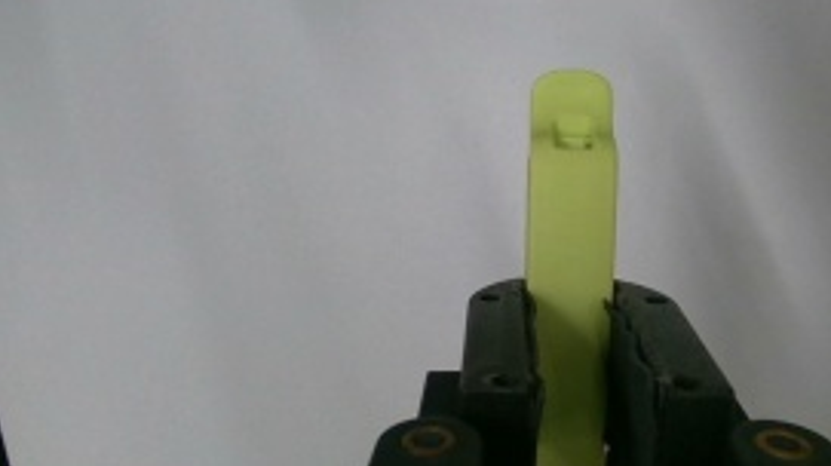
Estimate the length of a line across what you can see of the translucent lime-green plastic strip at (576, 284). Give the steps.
Actual size ≈ 1.1 cm
Edge pixels: (528, 283), (611, 285)
Size in pixels = √((611 − 528)² + (285 − 283)²) = 83 px
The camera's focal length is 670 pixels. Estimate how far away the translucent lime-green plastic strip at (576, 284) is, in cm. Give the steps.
Distance = focal length × actual size ÷ size in pixels = 670 × 1.1 ÷ 83 = 8.9 cm
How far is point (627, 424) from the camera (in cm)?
8.2
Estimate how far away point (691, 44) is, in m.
0.162
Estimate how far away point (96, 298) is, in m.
0.196
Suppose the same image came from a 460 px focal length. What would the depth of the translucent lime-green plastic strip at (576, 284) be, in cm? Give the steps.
Distance = focal length × actual size ÷ size in pixels = 460 × 1.1 ÷ 83 = 6.1 cm
